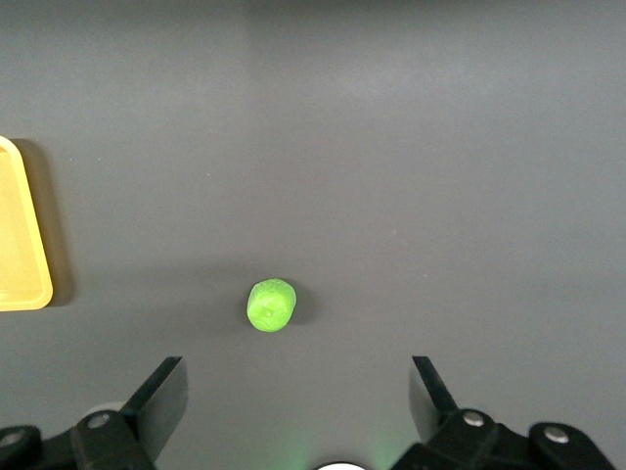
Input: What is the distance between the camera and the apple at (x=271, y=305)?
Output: 540 millimetres
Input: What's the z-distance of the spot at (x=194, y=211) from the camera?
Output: 579 millimetres
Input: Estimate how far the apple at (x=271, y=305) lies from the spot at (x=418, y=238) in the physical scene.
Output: 245 millimetres
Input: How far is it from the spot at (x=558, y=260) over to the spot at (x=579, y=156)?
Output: 162 millimetres
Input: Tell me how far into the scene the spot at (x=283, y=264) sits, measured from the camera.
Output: 598 millimetres
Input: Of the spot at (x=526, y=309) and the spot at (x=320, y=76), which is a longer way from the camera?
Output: The spot at (x=526, y=309)
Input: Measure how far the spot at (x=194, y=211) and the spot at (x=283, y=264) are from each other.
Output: 159 millimetres
